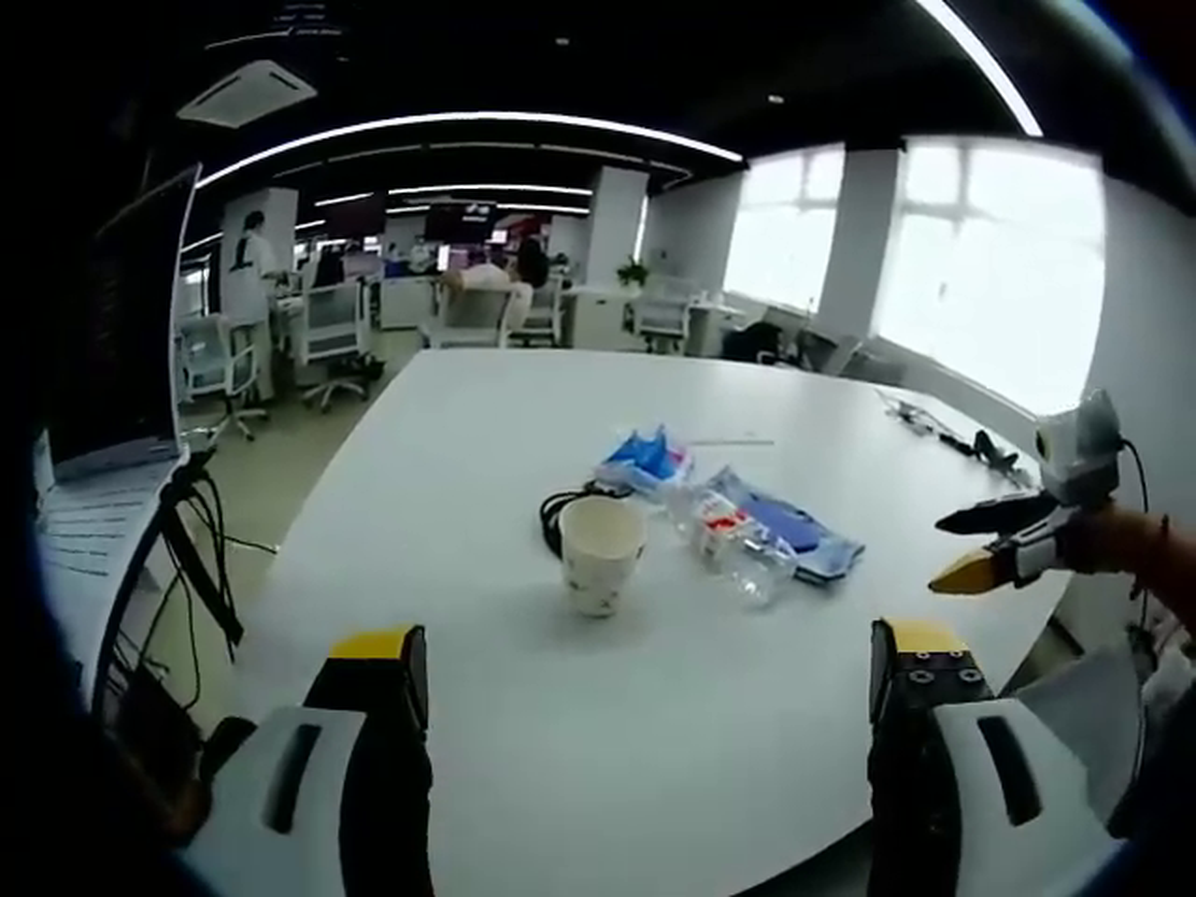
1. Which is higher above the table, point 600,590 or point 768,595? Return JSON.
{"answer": "point 600,590"}
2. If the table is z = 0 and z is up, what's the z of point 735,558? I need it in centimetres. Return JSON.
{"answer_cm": 2.8}
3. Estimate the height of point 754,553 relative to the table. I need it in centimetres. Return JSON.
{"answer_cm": 3.7}
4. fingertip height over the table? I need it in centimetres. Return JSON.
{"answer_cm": 16.3}
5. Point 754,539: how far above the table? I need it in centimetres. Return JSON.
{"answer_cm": 4.7}
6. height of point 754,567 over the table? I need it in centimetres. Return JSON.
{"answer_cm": 2.5}
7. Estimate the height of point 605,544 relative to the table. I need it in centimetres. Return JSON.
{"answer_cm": 6.1}
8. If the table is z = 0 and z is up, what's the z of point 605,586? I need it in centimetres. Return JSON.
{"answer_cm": 4.7}
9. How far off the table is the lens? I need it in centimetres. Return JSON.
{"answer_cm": 26.6}
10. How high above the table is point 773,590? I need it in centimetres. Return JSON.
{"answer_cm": 0.0}
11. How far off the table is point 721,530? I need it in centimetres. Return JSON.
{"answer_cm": 4.6}
